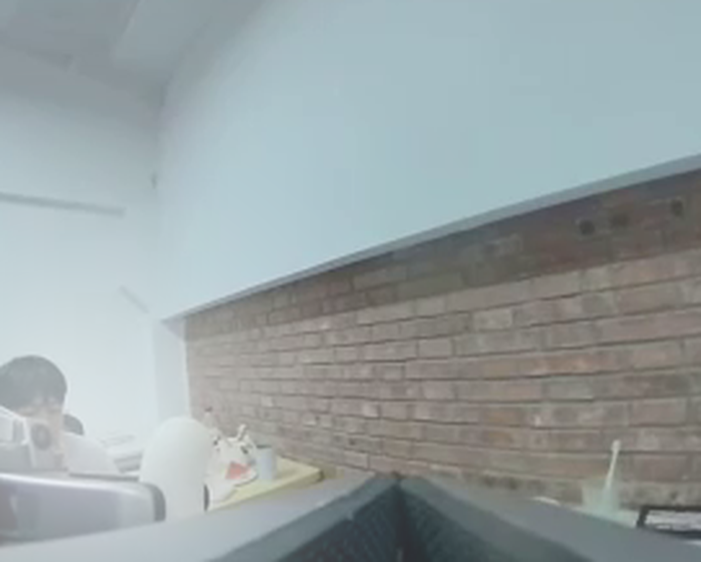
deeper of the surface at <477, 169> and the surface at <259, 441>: The surface at <259, 441>
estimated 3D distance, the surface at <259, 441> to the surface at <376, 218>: 4.0 ft
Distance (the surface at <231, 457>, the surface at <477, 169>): 4.2 ft
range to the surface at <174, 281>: 7.1 ft
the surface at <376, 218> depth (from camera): 3.4 ft
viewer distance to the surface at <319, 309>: 4.6 ft
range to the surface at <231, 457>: 4.5 ft
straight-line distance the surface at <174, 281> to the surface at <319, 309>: 3.8 ft
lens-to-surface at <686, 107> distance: 1.6 ft
